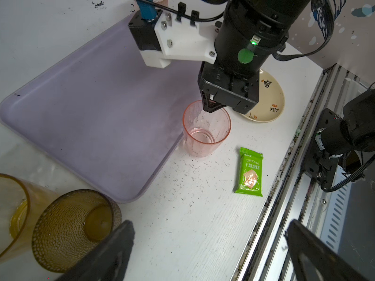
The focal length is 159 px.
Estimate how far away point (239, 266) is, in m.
0.259
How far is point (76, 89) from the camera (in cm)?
29.9
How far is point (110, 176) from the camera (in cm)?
26.0
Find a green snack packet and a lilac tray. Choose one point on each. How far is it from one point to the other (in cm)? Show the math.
Green snack packet: pixel (250, 173), depth: about 30.2 cm
Lilac tray: pixel (88, 107), depth: about 29.2 cm
Offset in the image plane: about 32.3 cm
Depth offset = 30.2 - 29.2 = 1.0 cm
Straight-line distance = sqrt(offset in the image plane^2 + depth offset^2) = sqrt(32.3^2 + 1.0^2) = 32.3 cm
